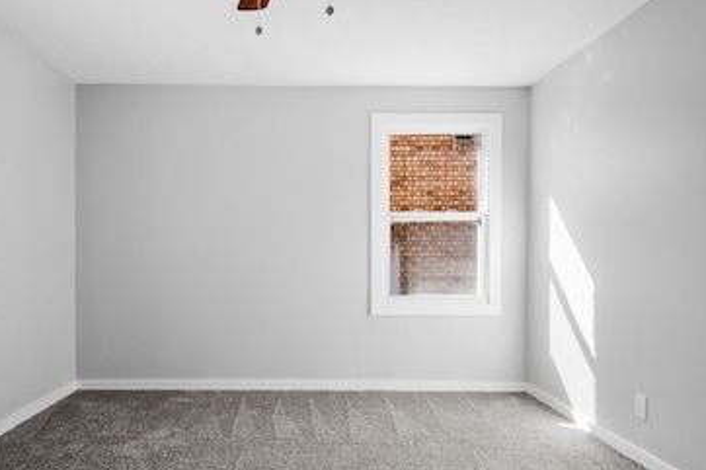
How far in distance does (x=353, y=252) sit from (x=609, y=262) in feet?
6.16

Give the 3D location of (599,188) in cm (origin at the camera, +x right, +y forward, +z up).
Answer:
(144, 379, 27)

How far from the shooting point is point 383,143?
192 inches

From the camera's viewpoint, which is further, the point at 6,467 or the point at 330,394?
the point at 330,394

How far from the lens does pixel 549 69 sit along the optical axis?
449cm

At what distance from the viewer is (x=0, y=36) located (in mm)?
3508

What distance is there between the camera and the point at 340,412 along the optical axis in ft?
13.6

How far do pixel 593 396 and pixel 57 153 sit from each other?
392 cm

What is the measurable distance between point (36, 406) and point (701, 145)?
13.4ft

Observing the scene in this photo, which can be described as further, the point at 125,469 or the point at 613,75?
the point at 613,75

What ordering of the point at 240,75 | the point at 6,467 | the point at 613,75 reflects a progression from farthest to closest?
the point at 240,75 → the point at 613,75 → the point at 6,467

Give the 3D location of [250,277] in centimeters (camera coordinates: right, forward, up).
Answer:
(-81, 477, -34)

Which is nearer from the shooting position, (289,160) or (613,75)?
(613,75)

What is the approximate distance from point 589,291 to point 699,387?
41.9 inches

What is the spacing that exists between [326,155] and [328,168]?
0.11 m

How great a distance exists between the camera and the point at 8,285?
3579 mm

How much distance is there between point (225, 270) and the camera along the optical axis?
4751 mm

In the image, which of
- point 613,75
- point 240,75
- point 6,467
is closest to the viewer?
point 6,467

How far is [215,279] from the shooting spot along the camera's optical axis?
15.6 ft

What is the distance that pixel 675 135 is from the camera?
307 cm

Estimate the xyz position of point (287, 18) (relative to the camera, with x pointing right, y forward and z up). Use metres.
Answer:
(-0.37, 3.44, 1.19)

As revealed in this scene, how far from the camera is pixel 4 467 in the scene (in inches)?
115

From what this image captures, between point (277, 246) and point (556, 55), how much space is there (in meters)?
2.36
